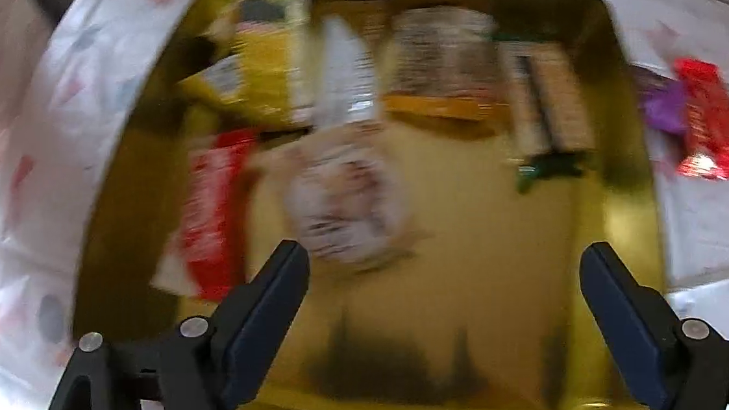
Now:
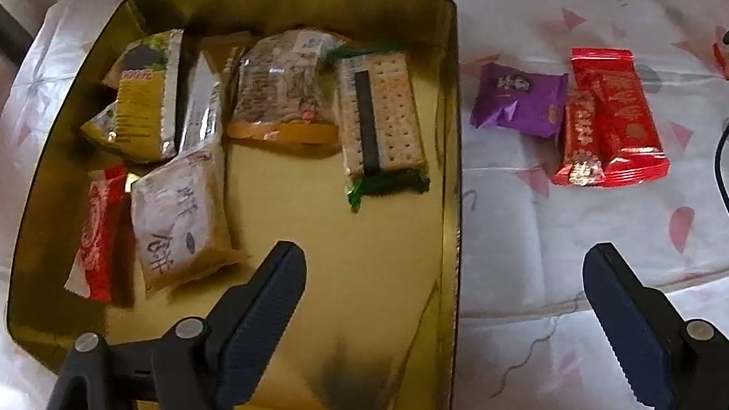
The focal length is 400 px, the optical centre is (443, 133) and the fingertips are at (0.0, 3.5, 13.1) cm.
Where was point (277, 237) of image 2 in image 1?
[454, 220]
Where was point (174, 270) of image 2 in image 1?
[353, 258]
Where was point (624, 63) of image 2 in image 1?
[712, 75]
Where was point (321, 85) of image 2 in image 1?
[488, 64]
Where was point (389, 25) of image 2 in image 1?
[526, 16]
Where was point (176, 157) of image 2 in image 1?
[322, 126]
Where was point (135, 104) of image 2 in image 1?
[264, 61]
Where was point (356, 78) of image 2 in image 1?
[517, 62]
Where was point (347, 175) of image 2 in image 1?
[525, 155]
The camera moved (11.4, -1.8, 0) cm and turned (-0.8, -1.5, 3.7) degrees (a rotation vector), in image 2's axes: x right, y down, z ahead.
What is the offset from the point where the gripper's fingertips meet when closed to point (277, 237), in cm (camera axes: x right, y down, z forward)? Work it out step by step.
Same point in image 1: (454, 220)
Lens distortion: too large to triangulate
Depth by eye ≈ 22.1 cm
Right of the camera ≈ -10.0 cm
Down from the camera ≈ 6.3 cm
Offset = (right, down, depth) - fingertips = (-10.0, 6.3, 22.1) - (0.0, 3.5, 13.1) = (-10.0, 2.8, 9.0) cm
If I closed now, would that point be between the fingertips? no
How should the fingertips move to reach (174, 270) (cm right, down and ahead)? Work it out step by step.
Same point in image 1: (353, 258)
Lens distortion: too large to triangulate
Depth by eye ≈ 18.2 cm
Right of the camera ≈ -15.5 cm
Down from the camera ≈ 7.9 cm
Offset = (right, down, depth) - fingertips = (-15.5, 7.9, 18.2) - (0.0, 3.5, 13.1) = (-15.5, 4.4, 5.1) cm
If I closed now, would that point be between the fingertips? no
